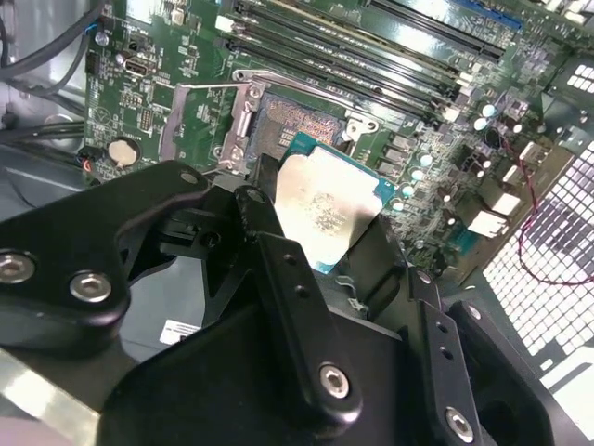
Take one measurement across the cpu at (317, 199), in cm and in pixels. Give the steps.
Real span ≈ 4.1 cm
Edges: (278, 171), (359, 231)
Span in the image = √((359 − 278)² + (231 − 171)²) = 101 px
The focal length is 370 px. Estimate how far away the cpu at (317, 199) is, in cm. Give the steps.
Depth = focal length × real span / span in the image = 370 × 4.1 / 101 = 15.0 cm
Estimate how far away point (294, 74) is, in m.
0.24
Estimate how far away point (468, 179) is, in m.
0.28
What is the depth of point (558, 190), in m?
0.23
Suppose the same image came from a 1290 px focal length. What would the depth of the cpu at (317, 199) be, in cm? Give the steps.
Depth = focal length × real span / span in the image = 1290 × 4.1 / 101 = 52.4 cm
